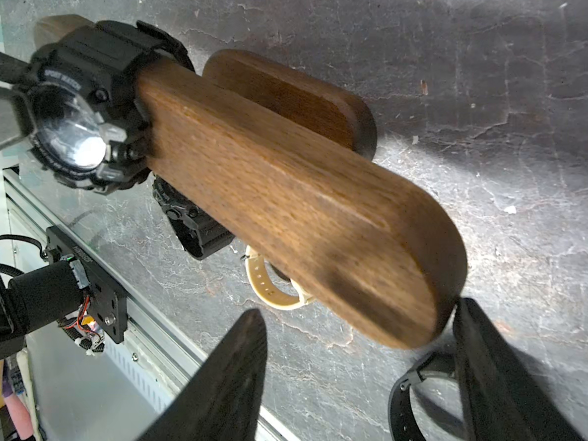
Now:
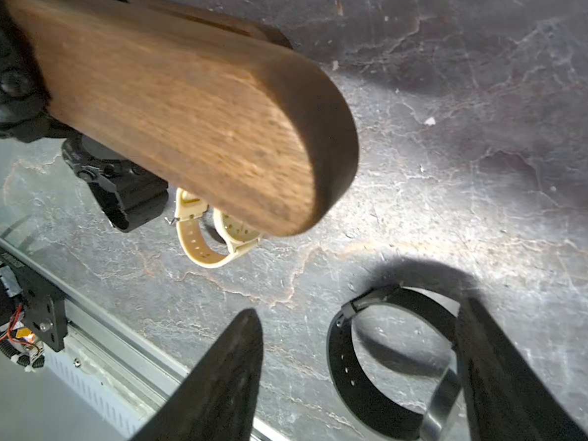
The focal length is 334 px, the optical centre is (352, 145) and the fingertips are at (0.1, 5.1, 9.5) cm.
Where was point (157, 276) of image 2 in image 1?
[218, 296]
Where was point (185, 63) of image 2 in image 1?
[318, 193]
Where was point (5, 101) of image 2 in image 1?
[125, 164]
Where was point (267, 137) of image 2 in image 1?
[393, 274]
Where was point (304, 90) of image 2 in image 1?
[432, 239]
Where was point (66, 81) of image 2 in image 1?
[186, 162]
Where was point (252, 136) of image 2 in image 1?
[377, 268]
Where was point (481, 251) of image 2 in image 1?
[554, 341]
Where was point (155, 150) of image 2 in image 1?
[266, 240]
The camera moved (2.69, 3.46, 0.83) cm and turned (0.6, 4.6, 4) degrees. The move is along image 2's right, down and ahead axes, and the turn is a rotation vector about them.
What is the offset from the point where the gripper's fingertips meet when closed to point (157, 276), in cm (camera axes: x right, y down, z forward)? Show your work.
Match in image 1: (218, 296)
Lens distortion: small
Without the rotation = (218, 296) rotated by (-0.6, -4.6, -4) degrees = (197, 316)
Disparity in x = 197 - 157 = 40 px
Pixels from centre = 197 - 352 = -155 px
Depth = (focal length × move right - pixels from centre × move ahead) / disparity = (334 × 2.69 - (-155) × 0.83) / 40 = (898.46 - (-128.65)) / 40 = 1027.11 / 40 = 25.7 cm
Right of the camera ≈ -15.0 cm
Down from the camera ≈ 9.4 cm
From the fingertips = (right, down, depth) - fingertips = (-15.0, 9.4, 25.7) - (0.1, 5.1, 9.5) = (-15.1, 4.3, 16.2) cm
Between the fingers? no
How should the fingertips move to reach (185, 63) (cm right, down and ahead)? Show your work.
Match in image 1: (318, 193)
Lens distortion: small
Without the rotation = (318, 193) rotated by (-0.6, -4.6, -4) degrees = (294, 200)
Disparity in y = 200 - 63 = 137 px
Pixels from centre = 200 - 145 = 55 px
Depth = (focal length × move down - pixels from centre × move ahead) / disparity = (334 × 3.46 - 55 × 0.83) / 137 = (1155.64 - 45.65) / 137 = 1109.99 / 137 = 8.1 cm
Right of the camera = (x - centre x) × depth / focal length = (185 - 352) × 8.1 / 334 = -4.0 cm
Down from the camera = (y - centre y) × depth / focal length = (63 - 145) × 8.1 / 334 = -2.0 cm
From the fingertips = (right, down, depth) - fingertips = (-4.0, -2.0, 8.1) - (0.1, 5.1, 9.5) = (-4.1, -7.1, -1.4) cm
Between the fingers? no
